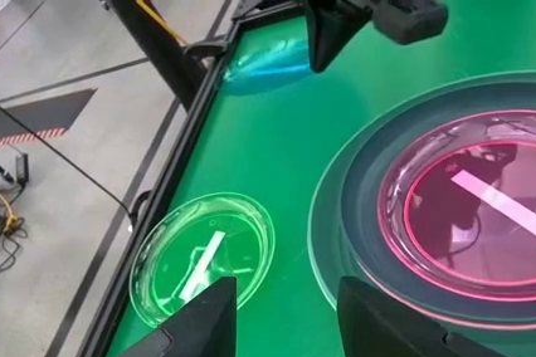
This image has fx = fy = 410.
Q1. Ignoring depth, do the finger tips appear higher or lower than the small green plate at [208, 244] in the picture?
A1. Lower

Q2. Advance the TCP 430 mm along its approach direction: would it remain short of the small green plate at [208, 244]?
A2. Nope

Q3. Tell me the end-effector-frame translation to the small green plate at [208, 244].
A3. Left: 56 mm, then down: 100 mm, then forward: 288 mm

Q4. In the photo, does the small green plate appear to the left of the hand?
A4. Yep

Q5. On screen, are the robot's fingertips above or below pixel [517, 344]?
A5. Above

